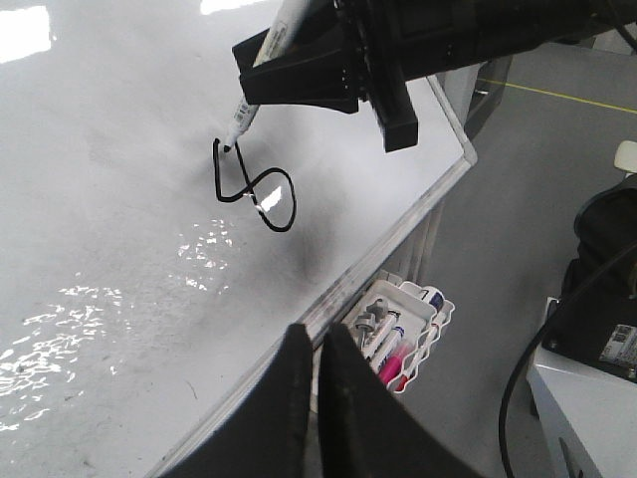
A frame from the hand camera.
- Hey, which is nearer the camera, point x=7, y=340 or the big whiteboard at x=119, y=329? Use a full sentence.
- Of point x=7, y=340 and the big whiteboard at x=119, y=329, the one in front from the camera's view is point x=7, y=340.
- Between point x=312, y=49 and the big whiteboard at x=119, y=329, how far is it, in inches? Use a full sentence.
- The real-world distance between the big whiteboard at x=119, y=329 and point x=312, y=49 is approximately 7.6 inches.
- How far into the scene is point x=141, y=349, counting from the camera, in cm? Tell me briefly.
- The distance from the camera to point x=141, y=349 is 27.6 centimeters.
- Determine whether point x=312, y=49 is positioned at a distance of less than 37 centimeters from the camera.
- yep
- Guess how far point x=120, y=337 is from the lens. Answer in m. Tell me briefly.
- Point x=120, y=337 has a depth from the camera of 0.270 meters.
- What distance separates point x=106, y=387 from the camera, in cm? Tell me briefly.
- The camera is separated from point x=106, y=387 by 25.7 centimeters.
